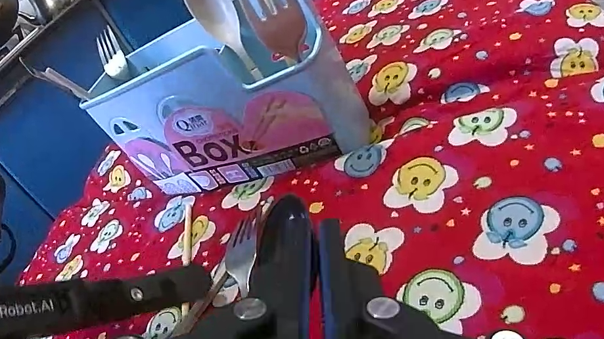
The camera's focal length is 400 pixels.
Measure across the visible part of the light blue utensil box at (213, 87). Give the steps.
Physical span ≈ 12.8 cm
Endpoints: (183, 24), (258, 178)
Span in pixels = √((258 − 183)² + (178 − 24)²) = 171 px
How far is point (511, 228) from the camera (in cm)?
15.8
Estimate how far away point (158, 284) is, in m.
0.16
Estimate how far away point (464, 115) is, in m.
0.23
